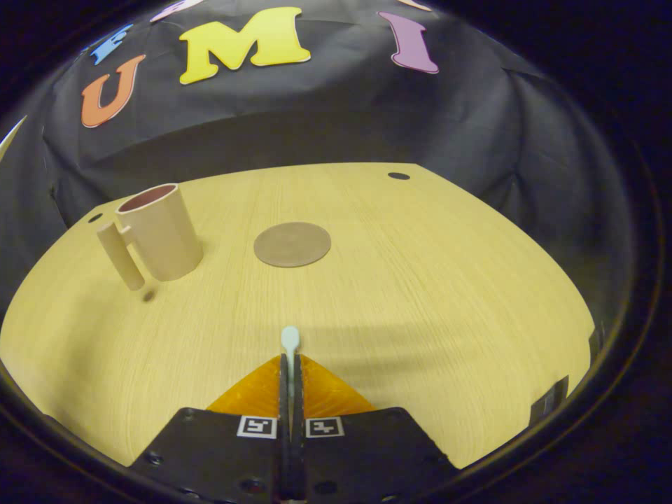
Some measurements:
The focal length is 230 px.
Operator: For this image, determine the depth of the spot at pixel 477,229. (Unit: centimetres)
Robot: about 34.7 centimetres
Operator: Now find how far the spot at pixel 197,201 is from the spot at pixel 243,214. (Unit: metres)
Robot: about 0.148 metres
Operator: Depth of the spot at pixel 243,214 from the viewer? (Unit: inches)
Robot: about 13.7 inches
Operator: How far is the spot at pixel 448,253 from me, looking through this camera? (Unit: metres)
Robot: about 0.282 metres
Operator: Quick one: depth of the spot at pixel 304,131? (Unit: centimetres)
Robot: about 48.8 centimetres
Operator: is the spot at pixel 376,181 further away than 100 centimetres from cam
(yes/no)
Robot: no
